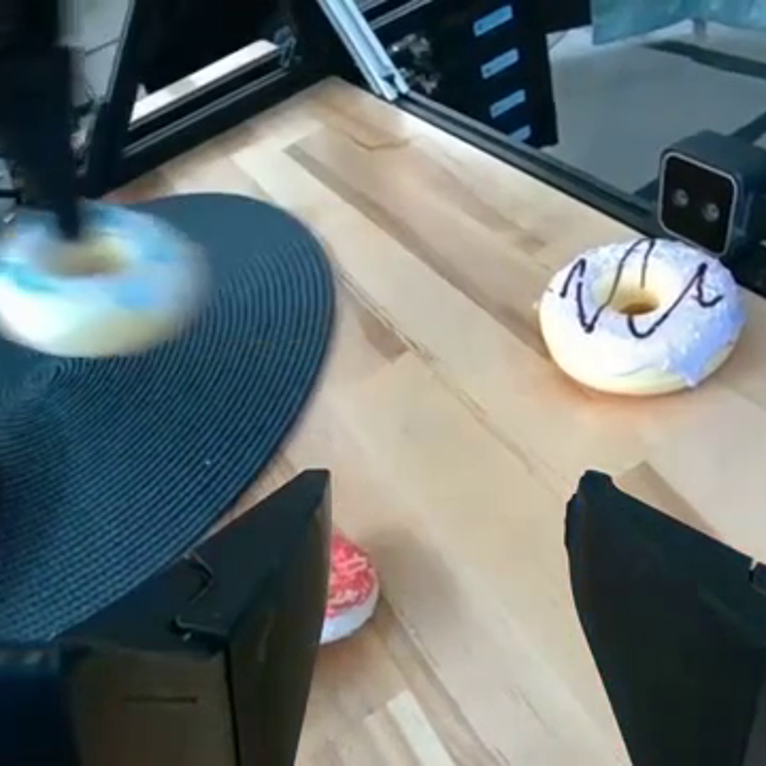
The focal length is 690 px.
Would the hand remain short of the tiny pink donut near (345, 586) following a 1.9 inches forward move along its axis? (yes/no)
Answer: Yes
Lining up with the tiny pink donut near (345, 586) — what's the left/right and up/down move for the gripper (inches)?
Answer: Left: 1.1 inches and down: 3.8 inches
